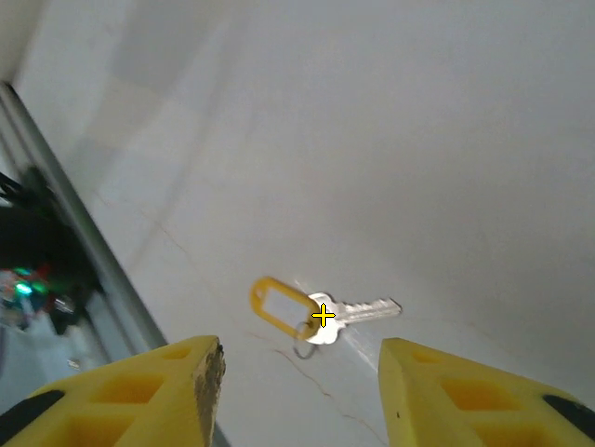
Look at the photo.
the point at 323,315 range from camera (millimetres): 183
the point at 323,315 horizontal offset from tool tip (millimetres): right 12
